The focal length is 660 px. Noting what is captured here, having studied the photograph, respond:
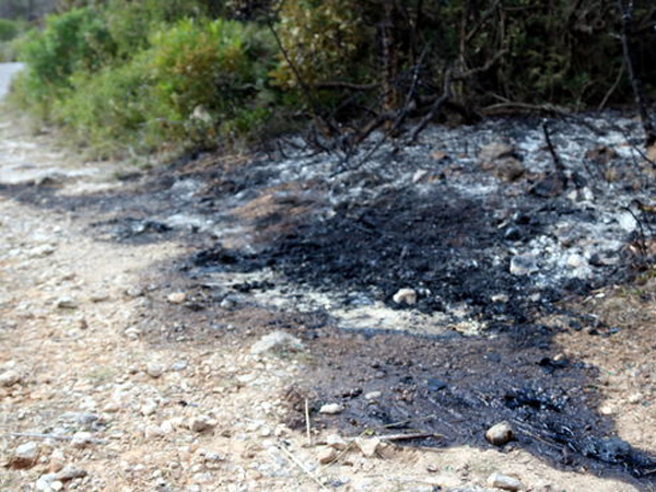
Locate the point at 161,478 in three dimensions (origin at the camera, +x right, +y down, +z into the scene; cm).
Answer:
(-50, 70, 199)

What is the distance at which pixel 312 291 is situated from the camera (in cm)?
347

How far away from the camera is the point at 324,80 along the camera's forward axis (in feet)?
20.9

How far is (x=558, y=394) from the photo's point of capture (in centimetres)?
244

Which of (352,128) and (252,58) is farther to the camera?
(252,58)

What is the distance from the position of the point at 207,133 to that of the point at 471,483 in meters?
5.33

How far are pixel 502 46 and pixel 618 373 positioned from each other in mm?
4284

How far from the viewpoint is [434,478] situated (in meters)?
1.95

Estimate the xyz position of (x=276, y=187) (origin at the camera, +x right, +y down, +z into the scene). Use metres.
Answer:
(-0.41, -0.46, 5.21)

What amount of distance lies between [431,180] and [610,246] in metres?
1.51

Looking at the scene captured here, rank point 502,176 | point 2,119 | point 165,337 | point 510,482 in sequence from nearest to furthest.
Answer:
point 510,482
point 165,337
point 502,176
point 2,119

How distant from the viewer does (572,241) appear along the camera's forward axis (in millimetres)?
3535

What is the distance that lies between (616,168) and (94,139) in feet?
19.5

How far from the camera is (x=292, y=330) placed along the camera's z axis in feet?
9.87

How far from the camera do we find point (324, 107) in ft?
20.1

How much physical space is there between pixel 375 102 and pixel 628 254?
323 centimetres

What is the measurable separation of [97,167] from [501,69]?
426 centimetres

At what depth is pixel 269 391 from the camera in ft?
8.14

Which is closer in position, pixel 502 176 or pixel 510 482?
pixel 510 482

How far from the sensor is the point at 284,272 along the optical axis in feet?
12.2

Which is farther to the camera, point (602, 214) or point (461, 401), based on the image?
point (602, 214)

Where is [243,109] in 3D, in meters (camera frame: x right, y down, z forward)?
(-0.85, -1.36, 6.63)

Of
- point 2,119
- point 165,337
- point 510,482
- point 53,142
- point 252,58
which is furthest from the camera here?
point 2,119
